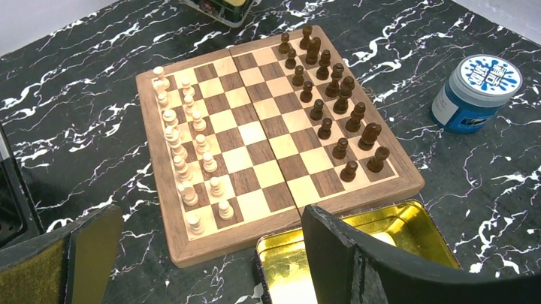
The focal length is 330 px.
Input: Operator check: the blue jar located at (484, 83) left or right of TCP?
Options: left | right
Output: right
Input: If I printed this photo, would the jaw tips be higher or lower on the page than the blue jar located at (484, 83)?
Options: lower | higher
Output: lower
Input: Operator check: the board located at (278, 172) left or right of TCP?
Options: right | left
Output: right
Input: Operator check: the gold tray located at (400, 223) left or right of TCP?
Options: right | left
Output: right
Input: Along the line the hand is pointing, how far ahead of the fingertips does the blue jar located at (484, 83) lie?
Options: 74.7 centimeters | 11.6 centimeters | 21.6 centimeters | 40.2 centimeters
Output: 21.6 centimeters
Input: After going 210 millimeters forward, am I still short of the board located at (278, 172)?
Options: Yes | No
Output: No
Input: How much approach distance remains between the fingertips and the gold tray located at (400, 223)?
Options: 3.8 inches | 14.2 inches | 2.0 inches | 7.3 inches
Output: 3.8 inches
